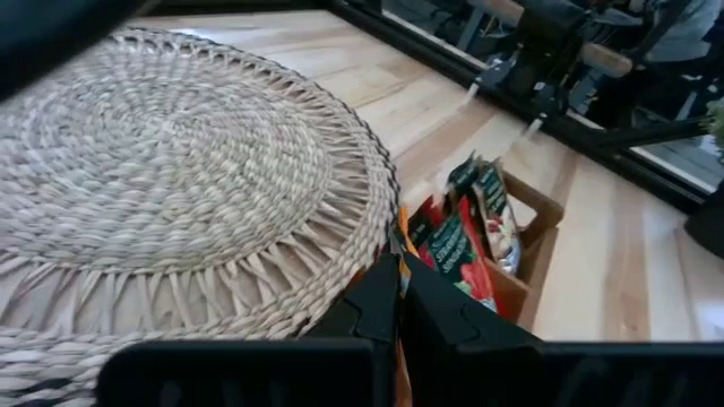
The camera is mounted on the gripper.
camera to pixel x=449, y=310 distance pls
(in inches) 2.7 in
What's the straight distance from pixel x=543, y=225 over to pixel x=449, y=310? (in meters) 0.228 m
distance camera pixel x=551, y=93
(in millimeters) 554 mm
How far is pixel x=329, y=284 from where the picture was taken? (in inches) 8.7 in
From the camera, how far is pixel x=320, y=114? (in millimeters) 364 mm
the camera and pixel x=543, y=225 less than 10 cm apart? no
